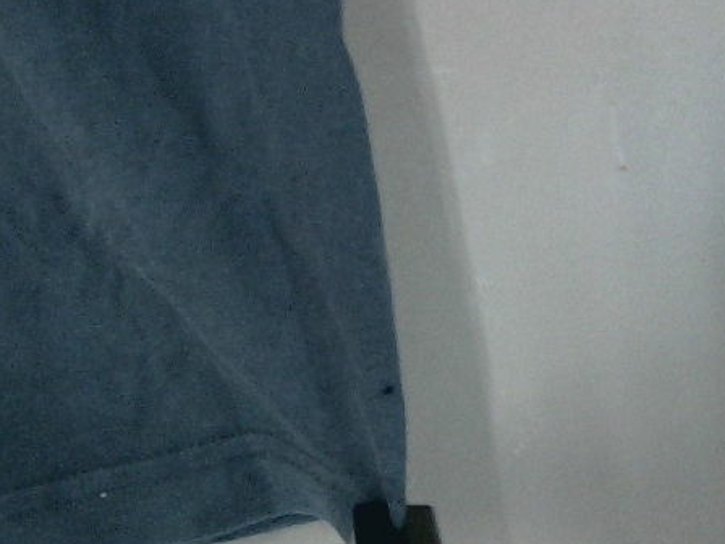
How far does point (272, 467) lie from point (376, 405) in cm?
4.5

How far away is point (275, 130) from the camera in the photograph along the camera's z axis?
183 mm

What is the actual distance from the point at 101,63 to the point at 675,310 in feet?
0.56

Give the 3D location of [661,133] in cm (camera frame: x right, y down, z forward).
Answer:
(8.4, -3.9, 21.5)

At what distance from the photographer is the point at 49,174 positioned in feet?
0.65

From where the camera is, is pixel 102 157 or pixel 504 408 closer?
pixel 102 157

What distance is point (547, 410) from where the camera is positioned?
0.711 feet

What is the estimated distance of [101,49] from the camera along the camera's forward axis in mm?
189

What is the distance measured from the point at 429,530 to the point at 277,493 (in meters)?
0.07

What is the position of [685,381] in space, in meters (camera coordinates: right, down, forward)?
(0.092, 0.031, 0.218)

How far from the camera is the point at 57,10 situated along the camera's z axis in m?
0.19

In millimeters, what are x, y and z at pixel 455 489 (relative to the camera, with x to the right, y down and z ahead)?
(27, 63, 217)

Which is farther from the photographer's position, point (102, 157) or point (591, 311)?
point (591, 311)

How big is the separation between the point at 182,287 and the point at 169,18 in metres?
0.07

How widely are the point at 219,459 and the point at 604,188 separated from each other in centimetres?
13.2

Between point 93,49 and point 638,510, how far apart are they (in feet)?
0.64

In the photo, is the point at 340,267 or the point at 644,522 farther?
the point at 644,522

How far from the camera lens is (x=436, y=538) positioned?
137 millimetres

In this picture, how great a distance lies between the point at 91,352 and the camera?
7.97 inches

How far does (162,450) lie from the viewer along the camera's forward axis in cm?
20.4

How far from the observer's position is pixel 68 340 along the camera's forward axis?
0.661ft
